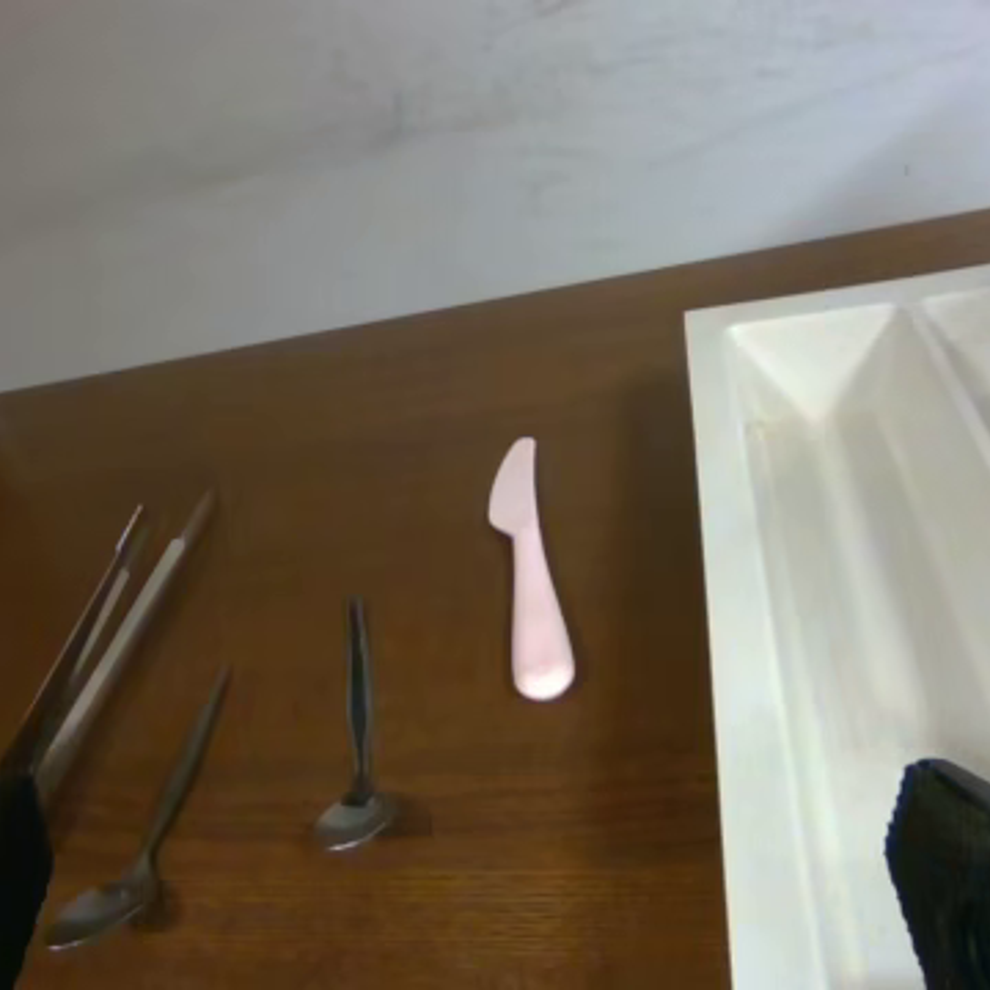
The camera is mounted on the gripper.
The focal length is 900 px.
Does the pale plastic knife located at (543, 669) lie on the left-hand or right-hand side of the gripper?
Right

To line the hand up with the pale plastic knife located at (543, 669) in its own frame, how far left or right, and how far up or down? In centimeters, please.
Right 2.4 centimeters and down 12.2 centimeters

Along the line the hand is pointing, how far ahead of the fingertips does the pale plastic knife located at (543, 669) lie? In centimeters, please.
18.6 centimeters

